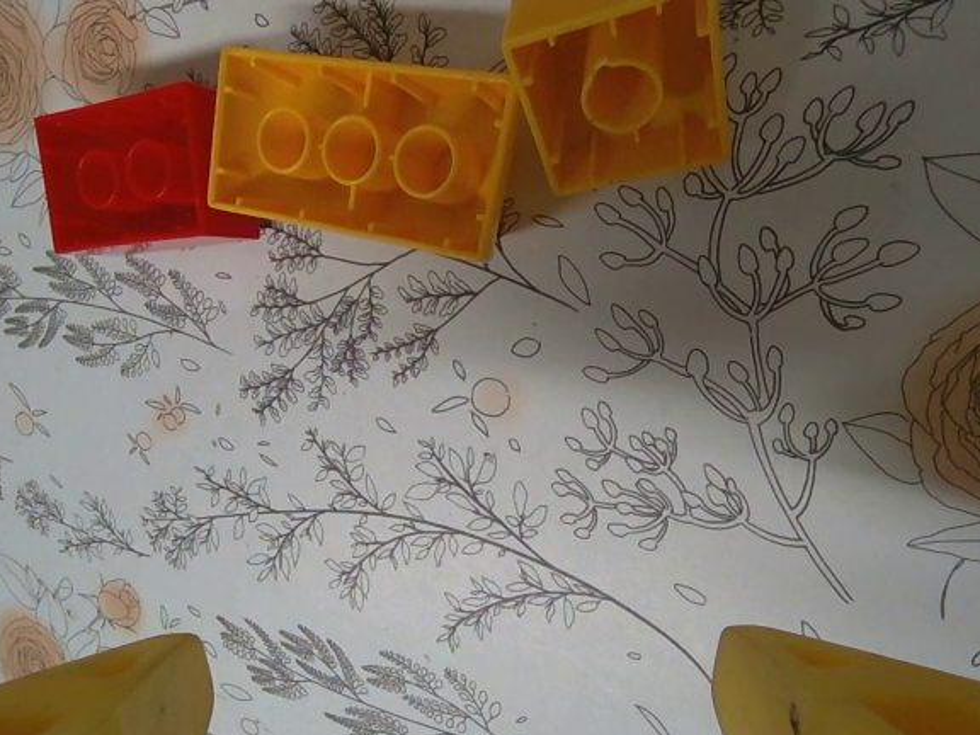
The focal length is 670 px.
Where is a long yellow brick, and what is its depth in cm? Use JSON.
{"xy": [361, 155], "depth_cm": 13.0}
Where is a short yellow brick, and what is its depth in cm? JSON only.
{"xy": [621, 85], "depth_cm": 11.2}
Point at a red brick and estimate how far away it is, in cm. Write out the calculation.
Location: (135, 170)
Edges: (135, 94), (159, 240)
Span in pixels = √((159 - 135)² + (240 - 94)²) = 148 px
Real span ≈ 3.1 cm
Distance = focal length · real span / span in pixels = 670 · 3.1 / 148 = 14.0 cm
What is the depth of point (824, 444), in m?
0.123
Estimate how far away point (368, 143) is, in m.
0.129
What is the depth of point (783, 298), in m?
0.122
